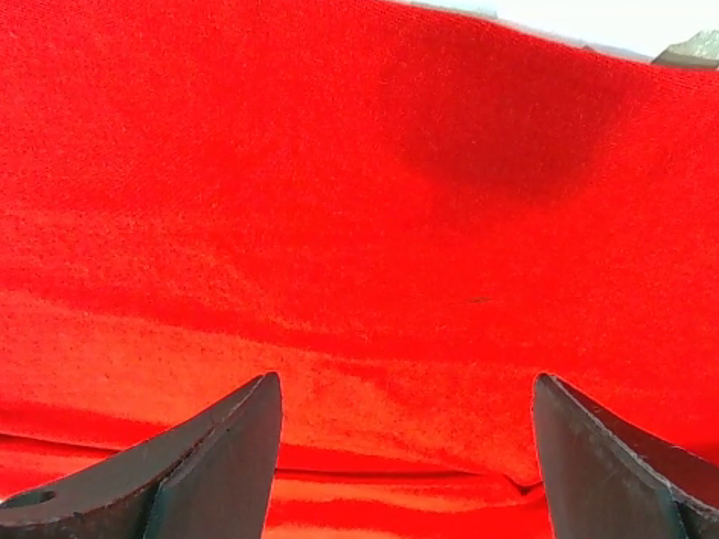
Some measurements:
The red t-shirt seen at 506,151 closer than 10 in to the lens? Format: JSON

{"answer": true}

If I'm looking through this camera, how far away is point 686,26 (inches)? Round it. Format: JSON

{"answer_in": 4}

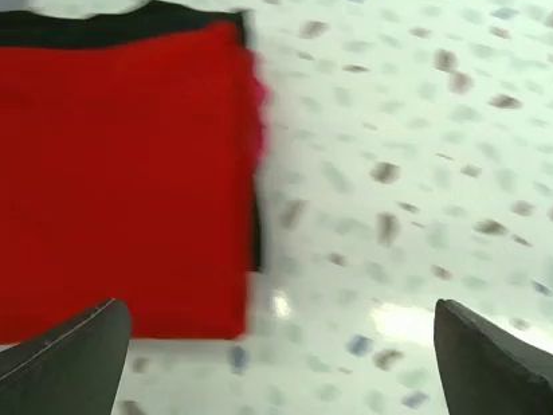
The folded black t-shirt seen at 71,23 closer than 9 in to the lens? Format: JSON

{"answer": false}

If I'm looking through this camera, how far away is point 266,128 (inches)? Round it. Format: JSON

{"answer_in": 17}

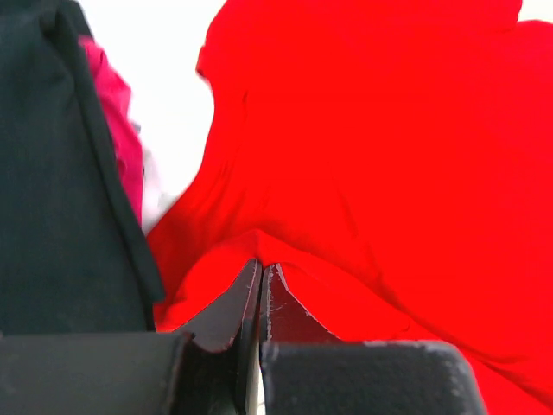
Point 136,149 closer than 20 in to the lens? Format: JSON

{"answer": true}

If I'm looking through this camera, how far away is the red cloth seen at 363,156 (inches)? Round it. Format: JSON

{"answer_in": 11}

